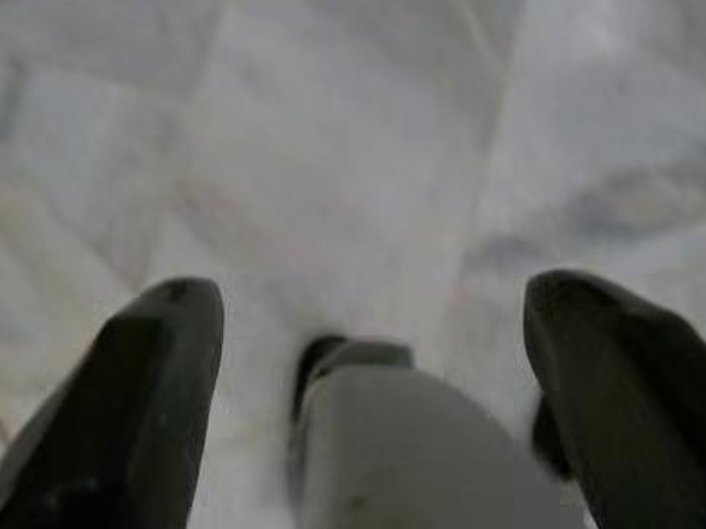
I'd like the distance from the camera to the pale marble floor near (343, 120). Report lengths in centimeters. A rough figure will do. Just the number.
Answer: 64
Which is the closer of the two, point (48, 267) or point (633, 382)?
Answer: point (633, 382)
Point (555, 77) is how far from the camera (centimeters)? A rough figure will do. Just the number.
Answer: 66
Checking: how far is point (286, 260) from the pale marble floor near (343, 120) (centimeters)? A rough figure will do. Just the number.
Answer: 16
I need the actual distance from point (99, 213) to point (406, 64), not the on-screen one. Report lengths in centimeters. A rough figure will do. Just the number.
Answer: 37
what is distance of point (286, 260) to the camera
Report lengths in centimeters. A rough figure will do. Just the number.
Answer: 63
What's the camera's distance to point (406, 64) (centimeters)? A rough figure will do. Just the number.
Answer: 64
